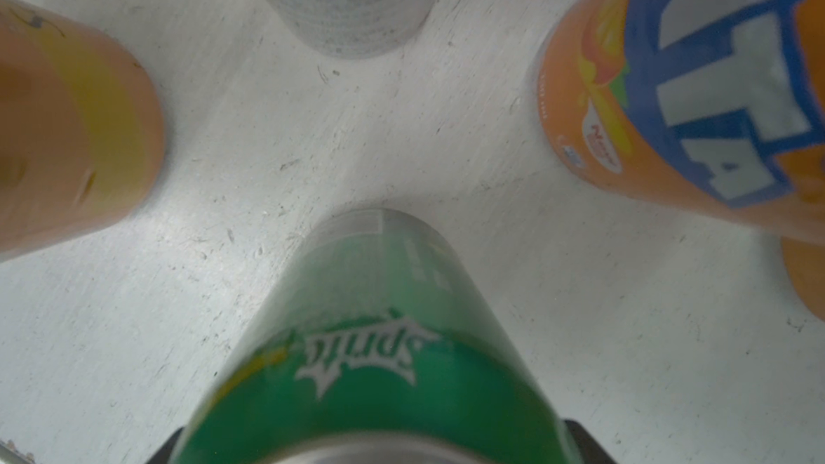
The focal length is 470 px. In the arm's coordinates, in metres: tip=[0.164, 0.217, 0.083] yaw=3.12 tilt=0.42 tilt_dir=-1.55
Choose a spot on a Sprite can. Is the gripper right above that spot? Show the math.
Sprite can: at (372, 387)
Where the gripper would land: (350, 313)
Error right in the image ≈ 0.003 m
Error up in the image ≈ 0.026 m (measured parallel to the ground, though from here the point appears below the landing spot)
Image right, in the arm's axes = (cos(yaw), sin(yaw)) = (cos(3.12), sin(3.12)) = (-1.000, 0.022)
Image up, in the arm's axes = (-sin(yaw), cos(yaw)) = (-0.022, -1.000)
Move = error right · image right + error up · image up = 0.003 · (-1.000, 0.022) + 0.026 · (-0.022, -1.000) = (-0.004, -0.026) m
Goal = tip + move = (0.164, 0.217) + (-0.004, -0.026) = (0.160, 0.191) m
Length of the move = √((-0.004)² + (-0.026)²) = 0.026 m
Lined up (within 0.02 m)? 0.026 ≥ 0.02, so no
